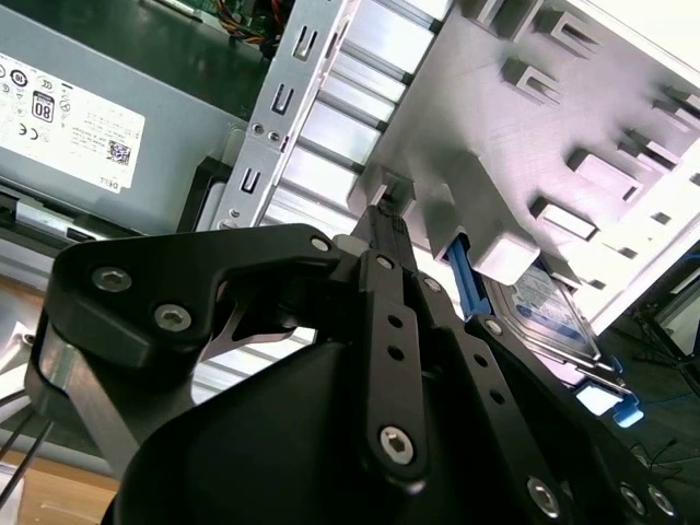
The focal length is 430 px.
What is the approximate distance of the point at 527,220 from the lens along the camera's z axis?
374 millimetres

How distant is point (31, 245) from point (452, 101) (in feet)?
0.930

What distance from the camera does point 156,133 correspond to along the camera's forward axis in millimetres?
190

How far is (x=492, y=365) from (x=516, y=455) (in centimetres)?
2.7

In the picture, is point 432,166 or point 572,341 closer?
point 572,341

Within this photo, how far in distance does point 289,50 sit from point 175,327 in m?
0.122

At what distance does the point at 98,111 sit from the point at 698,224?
45.9cm

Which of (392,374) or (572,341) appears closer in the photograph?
(392,374)

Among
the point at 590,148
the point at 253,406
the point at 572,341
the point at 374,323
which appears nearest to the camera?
the point at 253,406

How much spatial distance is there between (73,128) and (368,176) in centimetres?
21.9

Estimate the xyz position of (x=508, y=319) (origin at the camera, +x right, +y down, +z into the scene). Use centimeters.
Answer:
(9.7, 3.6, 26.2)

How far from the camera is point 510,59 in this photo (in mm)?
307

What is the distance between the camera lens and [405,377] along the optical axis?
0.258ft

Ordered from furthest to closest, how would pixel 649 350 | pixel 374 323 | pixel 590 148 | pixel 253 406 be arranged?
1. pixel 649 350
2. pixel 590 148
3. pixel 374 323
4. pixel 253 406

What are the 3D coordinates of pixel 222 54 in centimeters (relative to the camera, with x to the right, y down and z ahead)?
(-8.8, -14.3, 29.8)

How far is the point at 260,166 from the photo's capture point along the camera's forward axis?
182mm

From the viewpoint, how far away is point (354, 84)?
0.326 meters

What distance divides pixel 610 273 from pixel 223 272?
16.54 inches

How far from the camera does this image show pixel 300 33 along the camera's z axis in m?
0.154

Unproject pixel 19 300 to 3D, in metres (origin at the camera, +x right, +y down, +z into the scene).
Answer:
(-0.322, 0.039, 0.417)

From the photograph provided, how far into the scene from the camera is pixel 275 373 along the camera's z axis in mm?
76

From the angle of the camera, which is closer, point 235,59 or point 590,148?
point 235,59

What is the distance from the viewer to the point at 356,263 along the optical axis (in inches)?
4.96
